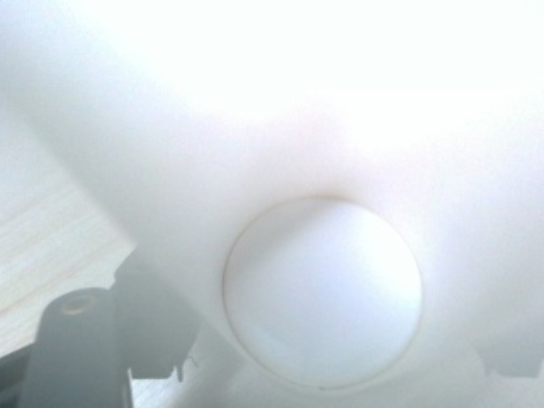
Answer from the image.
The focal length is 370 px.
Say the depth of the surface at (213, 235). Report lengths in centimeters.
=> Around 9.3 cm.
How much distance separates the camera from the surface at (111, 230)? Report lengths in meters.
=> Approximately 0.119 m.
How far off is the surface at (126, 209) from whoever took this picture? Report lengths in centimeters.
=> 11.0 cm.
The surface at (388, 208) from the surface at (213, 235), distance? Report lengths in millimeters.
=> Best guess: 46 mm.
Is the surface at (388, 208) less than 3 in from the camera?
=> no
